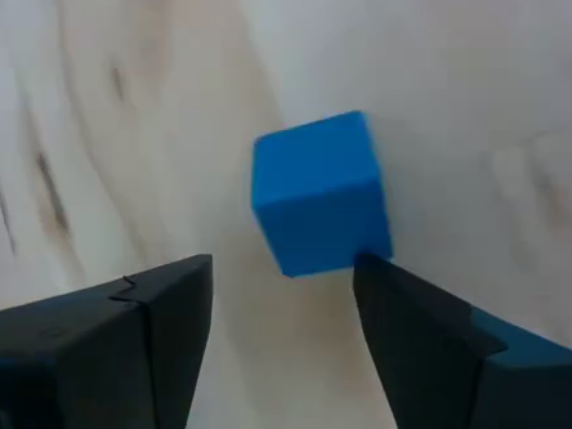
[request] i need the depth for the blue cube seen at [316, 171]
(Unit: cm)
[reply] 10
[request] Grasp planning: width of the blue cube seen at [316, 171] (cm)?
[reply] 3
